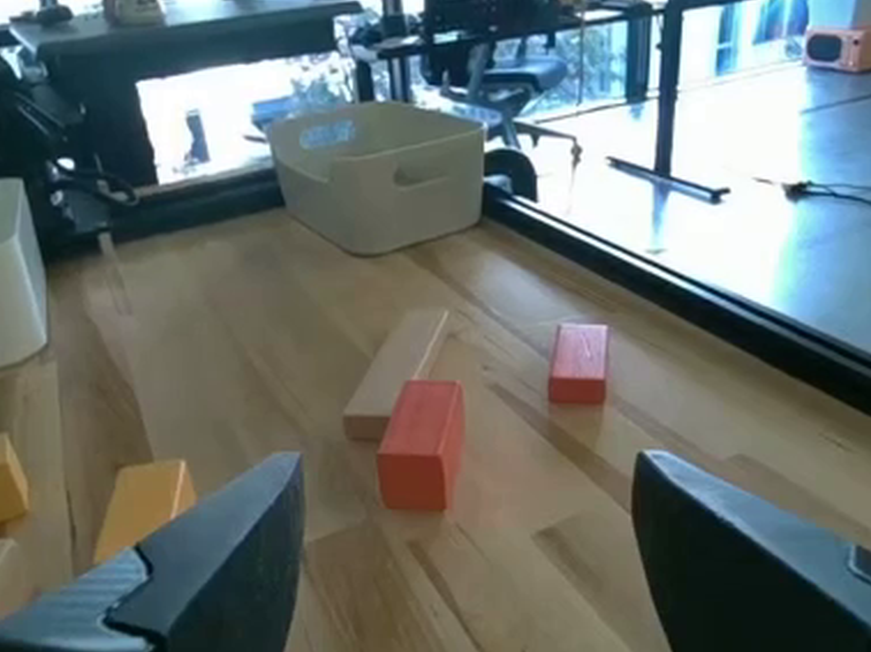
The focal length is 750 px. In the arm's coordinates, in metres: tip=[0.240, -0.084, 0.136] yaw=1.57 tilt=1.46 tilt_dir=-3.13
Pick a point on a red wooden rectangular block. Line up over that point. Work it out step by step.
Red wooden rectangular block: at (420, 438)
Spot straight below the gripper: below the picture
Gap right in the picture ≈ -0.016 m
Gap up in the picture ≈ 0.190 m
Picture right, in the arm's axes = (cos(yaw), sin(yaw)) = (cos(1.57), sin(1.57)) = (0.001, 1.000)
Picture up, in the arm's axes = (-sin(yaw), cos(yaw)) = (-1.000, 0.001)
Move = gap right · picture right + gap up · picture up = -0.016 · (0.001, 1.000) + 0.190 · (-1.000, 0.001) = (-0.190, -0.016) m
Goal = tip + move = (0.240, -0.084) + (-0.190, -0.016) = (0.050, -0.100) m
Distance to move = √((-0.190)² + (-0.016)²) = 0.191 m
Lined up already (within 0.02 m)? 0.191 ≥ 0.02, so no
